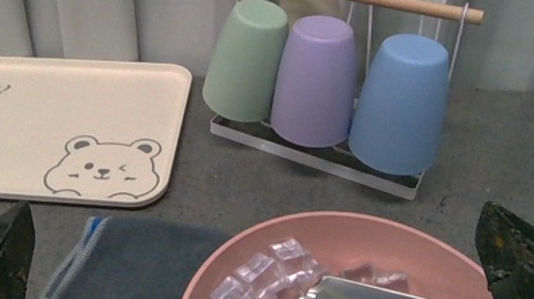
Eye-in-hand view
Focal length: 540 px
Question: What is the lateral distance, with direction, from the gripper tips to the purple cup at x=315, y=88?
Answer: Right 3.6 inches.

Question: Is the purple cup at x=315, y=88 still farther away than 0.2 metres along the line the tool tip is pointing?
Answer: Yes.

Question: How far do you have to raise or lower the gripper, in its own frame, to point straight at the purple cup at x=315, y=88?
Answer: Down 6.5 inches.

